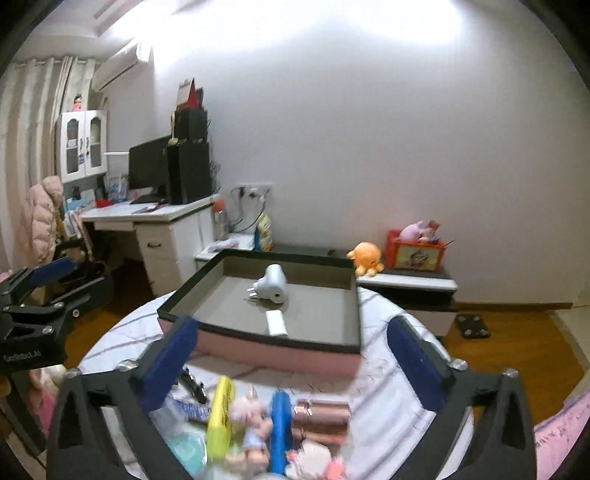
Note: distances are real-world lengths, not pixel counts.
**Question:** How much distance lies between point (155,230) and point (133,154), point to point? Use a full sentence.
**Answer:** Taking depth into account, point (155,230) and point (133,154) are 88 cm apart.

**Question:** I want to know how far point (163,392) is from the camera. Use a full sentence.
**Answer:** In camera coordinates, point (163,392) has a depth of 7 cm.

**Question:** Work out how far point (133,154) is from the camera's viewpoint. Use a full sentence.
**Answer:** Point (133,154) is at a depth of 134 cm.

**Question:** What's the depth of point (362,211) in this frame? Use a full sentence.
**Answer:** The depth of point (362,211) is 131 cm.

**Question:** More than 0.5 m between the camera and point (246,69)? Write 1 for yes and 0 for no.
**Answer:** 1

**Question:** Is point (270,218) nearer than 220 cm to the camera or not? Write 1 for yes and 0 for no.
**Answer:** 1

